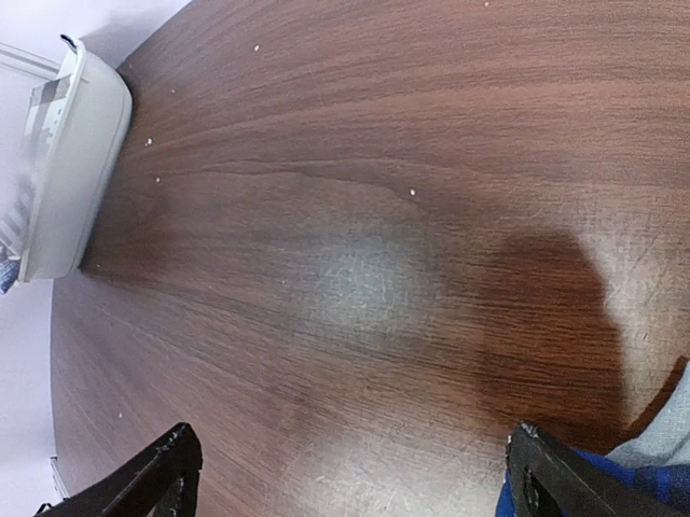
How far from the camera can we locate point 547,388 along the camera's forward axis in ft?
0.308

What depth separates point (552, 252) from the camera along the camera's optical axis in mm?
99

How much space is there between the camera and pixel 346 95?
153mm

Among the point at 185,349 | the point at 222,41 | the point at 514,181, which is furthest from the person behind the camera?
the point at 222,41

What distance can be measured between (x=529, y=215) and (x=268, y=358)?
121mm

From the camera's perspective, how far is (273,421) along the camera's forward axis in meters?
0.151

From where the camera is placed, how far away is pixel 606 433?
3.17 inches

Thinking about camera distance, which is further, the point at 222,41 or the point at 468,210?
the point at 222,41

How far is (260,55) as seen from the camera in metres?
0.197

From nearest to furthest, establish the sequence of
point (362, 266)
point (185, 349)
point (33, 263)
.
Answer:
point (362, 266), point (185, 349), point (33, 263)

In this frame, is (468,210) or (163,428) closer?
(468,210)

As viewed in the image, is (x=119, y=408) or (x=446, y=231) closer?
(x=446, y=231)

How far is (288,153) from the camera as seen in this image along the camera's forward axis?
168 mm

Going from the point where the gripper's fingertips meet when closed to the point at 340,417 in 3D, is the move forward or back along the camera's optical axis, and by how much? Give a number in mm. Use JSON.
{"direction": "forward", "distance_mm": 40}

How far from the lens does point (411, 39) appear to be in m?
0.138

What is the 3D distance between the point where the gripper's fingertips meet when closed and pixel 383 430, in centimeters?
3.3

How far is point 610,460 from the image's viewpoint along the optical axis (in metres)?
0.077

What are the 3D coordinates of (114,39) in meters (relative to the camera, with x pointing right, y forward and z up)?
(-0.348, 0.395, 0.321)

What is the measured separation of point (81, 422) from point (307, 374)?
38.7cm

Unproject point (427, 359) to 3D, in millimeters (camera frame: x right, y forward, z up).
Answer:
(26, 117, -34)

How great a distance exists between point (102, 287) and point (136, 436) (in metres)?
0.146

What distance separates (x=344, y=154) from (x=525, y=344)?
0.101 metres

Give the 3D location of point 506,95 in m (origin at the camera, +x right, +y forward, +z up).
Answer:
(0.055, 0.112, 0.057)

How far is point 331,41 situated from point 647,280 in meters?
0.172

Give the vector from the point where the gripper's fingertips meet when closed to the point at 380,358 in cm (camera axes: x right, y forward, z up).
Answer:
(0.9, 3.5, 1.8)

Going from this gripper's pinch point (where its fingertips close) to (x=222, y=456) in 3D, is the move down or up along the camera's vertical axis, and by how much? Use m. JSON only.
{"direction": "down", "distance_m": 0.053}

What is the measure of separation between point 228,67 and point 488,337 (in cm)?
22.9
